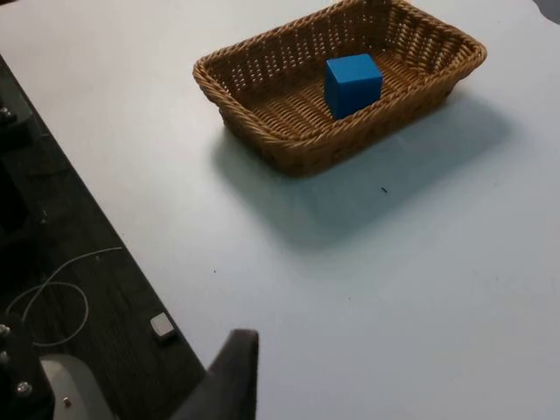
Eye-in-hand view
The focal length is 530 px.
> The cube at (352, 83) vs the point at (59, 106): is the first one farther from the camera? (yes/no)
No.
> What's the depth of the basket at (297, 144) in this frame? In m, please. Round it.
0.49
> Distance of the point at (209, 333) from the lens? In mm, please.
436
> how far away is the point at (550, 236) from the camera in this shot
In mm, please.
502
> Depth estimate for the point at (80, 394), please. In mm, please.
663
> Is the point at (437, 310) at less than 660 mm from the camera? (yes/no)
Yes.
